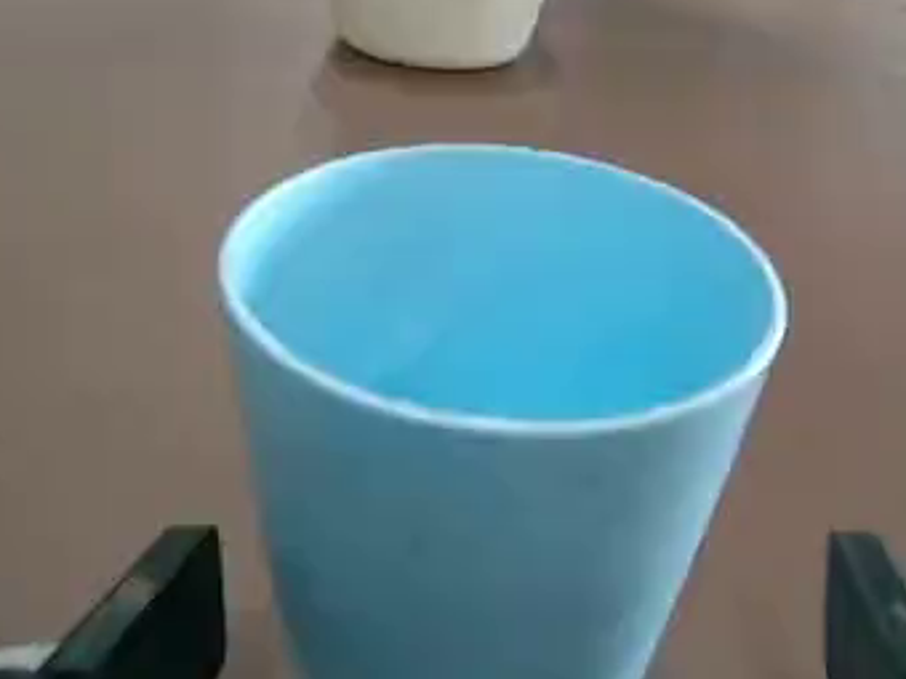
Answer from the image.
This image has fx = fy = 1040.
Question: How far does the hand have to reach forward to get level with the blue cup seen at x=502, y=352? Use a full sentence.
Answer: Along the gripper's pointing direction, the blue cup seen at x=502, y=352 lies ahead of the fingertips by 2.6 centimeters.

Question: hand lined up w/ the blue cup seen at x=502, y=352 to within 4 centimeters?
Answer: yes

